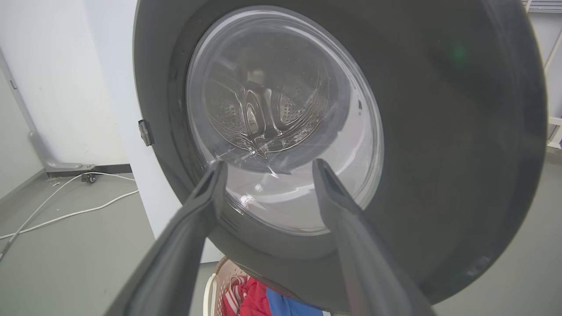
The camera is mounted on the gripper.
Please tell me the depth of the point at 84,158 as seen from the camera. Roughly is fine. 1015 mm
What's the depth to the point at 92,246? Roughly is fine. 699 mm
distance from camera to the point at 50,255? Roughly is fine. 661 mm
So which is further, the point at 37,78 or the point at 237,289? The point at 37,78
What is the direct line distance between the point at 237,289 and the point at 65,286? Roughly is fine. 511 mm
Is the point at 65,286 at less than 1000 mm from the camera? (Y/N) Y
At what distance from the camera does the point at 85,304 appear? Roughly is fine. 538 mm
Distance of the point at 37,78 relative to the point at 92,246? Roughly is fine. 721 mm
